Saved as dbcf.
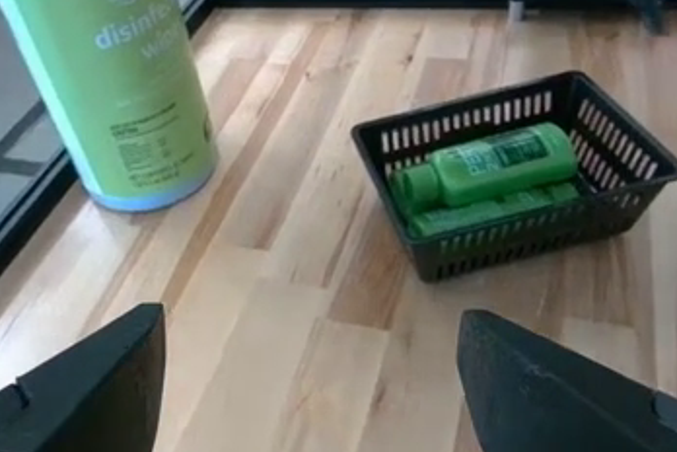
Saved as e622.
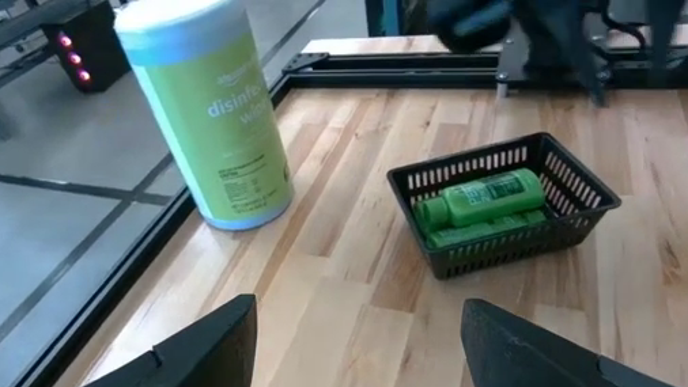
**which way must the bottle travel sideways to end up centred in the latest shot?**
left

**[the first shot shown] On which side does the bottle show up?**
right

